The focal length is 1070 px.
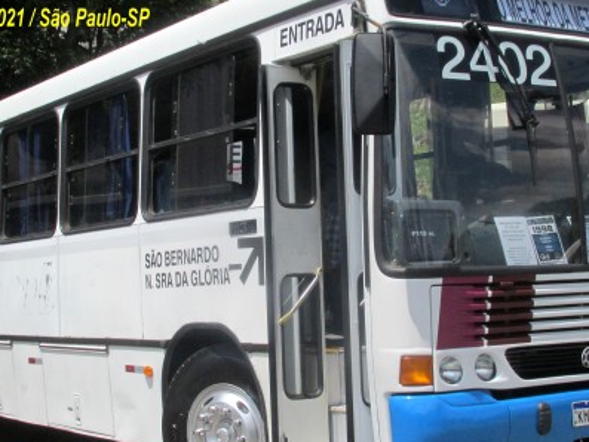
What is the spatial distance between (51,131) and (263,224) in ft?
10.6

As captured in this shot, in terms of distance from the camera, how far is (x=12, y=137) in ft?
31.4

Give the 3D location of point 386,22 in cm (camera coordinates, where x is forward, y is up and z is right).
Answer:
(564, 104, 48)

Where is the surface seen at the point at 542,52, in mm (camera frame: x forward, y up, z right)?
(6150, 964, 1419)

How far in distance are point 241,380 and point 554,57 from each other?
8.77 feet

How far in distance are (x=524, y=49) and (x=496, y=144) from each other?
0.65m

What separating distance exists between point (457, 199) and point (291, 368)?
1.37 meters

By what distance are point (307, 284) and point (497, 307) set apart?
3.86ft

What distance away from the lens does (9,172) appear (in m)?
9.61

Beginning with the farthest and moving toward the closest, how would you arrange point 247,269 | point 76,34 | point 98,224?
point 76,34 > point 98,224 > point 247,269

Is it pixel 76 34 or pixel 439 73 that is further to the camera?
pixel 76 34

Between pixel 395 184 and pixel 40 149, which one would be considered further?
pixel 40 149

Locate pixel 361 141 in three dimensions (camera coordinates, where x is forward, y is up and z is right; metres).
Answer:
(5.73, 0.42, 0.36)

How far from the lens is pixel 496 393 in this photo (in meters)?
5.60

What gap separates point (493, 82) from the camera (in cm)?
590

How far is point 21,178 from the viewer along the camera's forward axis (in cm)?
936

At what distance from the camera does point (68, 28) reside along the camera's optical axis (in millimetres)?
19061

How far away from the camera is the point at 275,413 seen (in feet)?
19.8

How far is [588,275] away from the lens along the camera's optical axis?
19.4 ft

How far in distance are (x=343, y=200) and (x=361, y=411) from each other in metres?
1.14

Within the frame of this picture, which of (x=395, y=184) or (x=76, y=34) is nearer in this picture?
(x=395, y=184)

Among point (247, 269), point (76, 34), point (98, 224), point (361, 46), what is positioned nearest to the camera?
point (361, 46)

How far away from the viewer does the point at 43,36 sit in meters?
19.0
